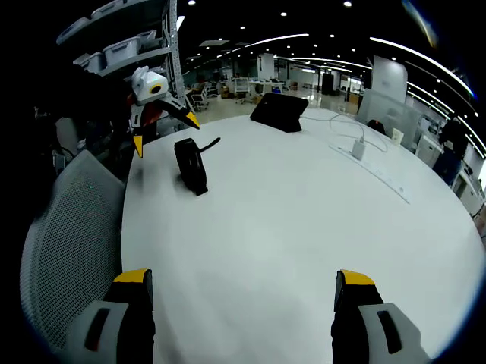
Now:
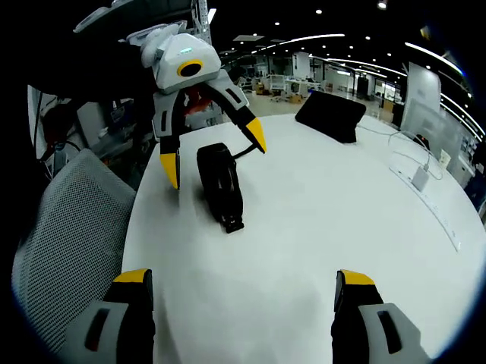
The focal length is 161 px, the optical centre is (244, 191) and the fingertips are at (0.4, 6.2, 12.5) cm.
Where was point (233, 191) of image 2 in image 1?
[200, 168]
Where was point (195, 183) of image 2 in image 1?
[174, 171]
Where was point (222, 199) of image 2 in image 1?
[193, 174]
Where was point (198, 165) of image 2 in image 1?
[175, 153]
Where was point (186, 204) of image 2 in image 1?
[168, 186]
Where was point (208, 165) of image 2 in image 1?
[184, 152]
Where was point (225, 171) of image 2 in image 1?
[193, 154]
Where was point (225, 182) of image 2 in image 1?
[194, 160]
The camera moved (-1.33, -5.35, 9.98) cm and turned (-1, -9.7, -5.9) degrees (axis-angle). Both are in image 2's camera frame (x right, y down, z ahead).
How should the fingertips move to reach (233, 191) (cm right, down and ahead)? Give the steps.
Same point in image 1: (200, 168)
Lens distortion: too large to triangulate
Depth by eye: about 19.2 cm
Right of the camera = (x - centre x) * depth / focal length = (233 - 244) * 19.2 / 161 = -1.3 cm
Down from the camera = (y - centre y) * depth / focal length = (191 - 191) * 19.2 / 161 = 0.0 cm
Offset = (right, down, depth) - fingertips = (-1.3, 0.0, 19.2) - (0.4, 6.2, 12.5) = (-1.7, -6.2, 6.7) cm
If I closed now, would that point be between the fingertips? no
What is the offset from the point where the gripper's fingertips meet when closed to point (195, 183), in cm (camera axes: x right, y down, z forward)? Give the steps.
Same point in image 1: (174, 171)
Lens distortion: too large to triangulate
Depth by eye: about 28.4 cm
Right of the camera: about -8.9 cm
Down from the camera: about -1.6 cm
Offset = (right, down, depth) - fingertips = (-8.9, -1.6, 28.4) - (0.4, 6.2, 12.5) = (-9.3, -7.8, 15.9) cm
If I closed now, would that point be between the fingertips? no
